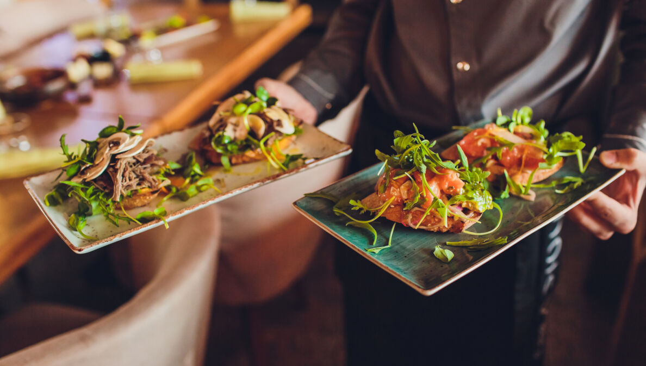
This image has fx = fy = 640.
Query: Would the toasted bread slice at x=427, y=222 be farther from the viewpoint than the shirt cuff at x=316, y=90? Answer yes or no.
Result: No.
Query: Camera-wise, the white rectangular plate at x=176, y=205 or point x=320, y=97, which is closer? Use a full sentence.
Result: Comparing the white rectangular plate at x=176, y=205 with point x=320, y=97, the nearer to the camera is the white rectangular plate at x=176, y=205.
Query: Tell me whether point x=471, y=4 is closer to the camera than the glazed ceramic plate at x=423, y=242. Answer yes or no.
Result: No.
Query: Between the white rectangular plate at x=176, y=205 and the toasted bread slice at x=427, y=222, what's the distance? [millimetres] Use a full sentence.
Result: The distance of the white rectangular plate at x=176, y=205 from the toasted bread slice at x=427, y=222 is about 245 millimetres.
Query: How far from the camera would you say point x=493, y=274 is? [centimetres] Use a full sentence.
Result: The estimated depth of point x=493, y=274 from the camera is 74.1 centimetres.
